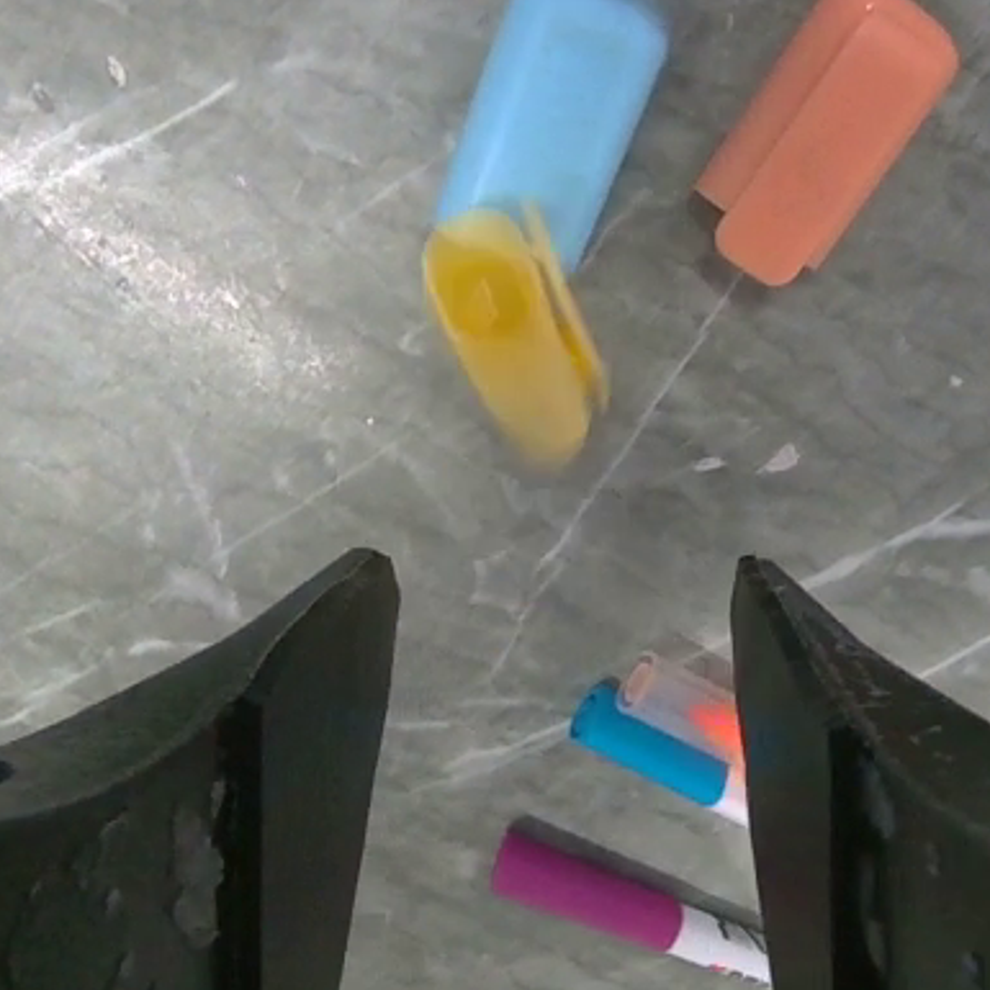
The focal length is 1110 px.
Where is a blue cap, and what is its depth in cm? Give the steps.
Position in the image: (608, 731)
Edges: (581, 701), (718, 802)
Size in the image = sqrt((718 - 581)**2 + (802 - 701)**2) = 170 px
Physical size ~ 3.3 cm
Distance from the camera = focal length * physical size / size in the image = 1110 * 3.3 / 170 = 21.5 cm
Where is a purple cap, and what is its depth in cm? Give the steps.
Position in the image: (546, 880)
Edges: (498, 855), (676, 936)
Size in the image = sqrt((676 - 498)**2 + (936 - 855)**2) = 196 px
Physical size ~ 4.1 cm
Distance from the camera = focal length * physical size / size in the image = 1110 * 4.1 / 196 = 23.2 cm
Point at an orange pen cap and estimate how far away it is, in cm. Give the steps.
Position in the image: (865, 65)
Edges: (731, 259), (912, 2)
Size in the image = sqrt((912 - 731)**2 + (259 - 2)**2) = 314 px
Physical size ~ 4.4 cm
Distance from the camera = focal length * physical size / size in the image = 1110 * 4.4 / 314 = 15.6 cm
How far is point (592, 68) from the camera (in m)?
0.157
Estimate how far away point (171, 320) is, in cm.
18.5
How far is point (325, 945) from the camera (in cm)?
11.0
